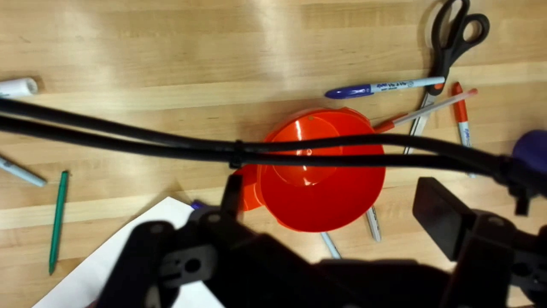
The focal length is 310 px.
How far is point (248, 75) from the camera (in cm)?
36.5
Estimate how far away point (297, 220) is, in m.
0.35
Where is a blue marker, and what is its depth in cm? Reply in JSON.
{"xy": [386, 87], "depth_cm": 38.0}
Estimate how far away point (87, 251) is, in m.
0.41
